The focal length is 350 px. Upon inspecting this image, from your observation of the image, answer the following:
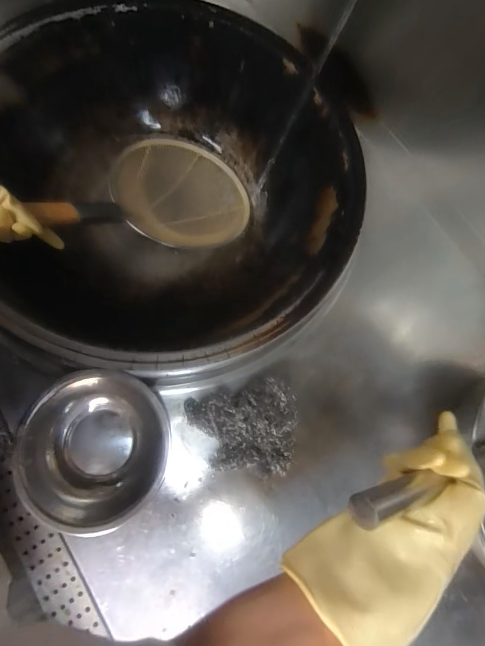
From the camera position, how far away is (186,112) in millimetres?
760

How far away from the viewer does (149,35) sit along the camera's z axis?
25.57 inches

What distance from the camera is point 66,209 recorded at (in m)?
0.504

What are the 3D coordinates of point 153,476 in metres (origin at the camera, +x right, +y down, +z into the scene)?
(-0.119, 0.195, 0.471)

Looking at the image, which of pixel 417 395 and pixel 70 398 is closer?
pixel 70 398

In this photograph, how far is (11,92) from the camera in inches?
23.44

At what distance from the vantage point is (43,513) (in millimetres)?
429

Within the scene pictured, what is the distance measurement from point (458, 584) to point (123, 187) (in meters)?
0.891

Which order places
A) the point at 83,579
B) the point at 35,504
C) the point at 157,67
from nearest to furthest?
the point at 35,504
the point at 83,579
the point at 157,67

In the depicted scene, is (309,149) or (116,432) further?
(309,149)

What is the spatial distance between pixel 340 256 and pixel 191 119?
493 millimetres

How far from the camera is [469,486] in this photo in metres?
0.345

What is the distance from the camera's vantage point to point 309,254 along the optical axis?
0.643 meters

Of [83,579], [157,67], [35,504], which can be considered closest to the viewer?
[35,504]

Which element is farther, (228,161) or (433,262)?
(228,161)

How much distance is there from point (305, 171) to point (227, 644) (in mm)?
719

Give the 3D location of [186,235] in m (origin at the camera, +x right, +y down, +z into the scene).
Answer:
(-0.123, -0.192, 0.731)

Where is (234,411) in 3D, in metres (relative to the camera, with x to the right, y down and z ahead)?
(-0.015, 0.120, 0.515)

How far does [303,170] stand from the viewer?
2.375 feet

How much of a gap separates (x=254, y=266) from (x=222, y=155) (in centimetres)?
30.7

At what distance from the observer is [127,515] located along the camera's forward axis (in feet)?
1.474

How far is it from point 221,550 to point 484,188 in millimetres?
811

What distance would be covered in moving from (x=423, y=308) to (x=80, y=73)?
2.696 feet
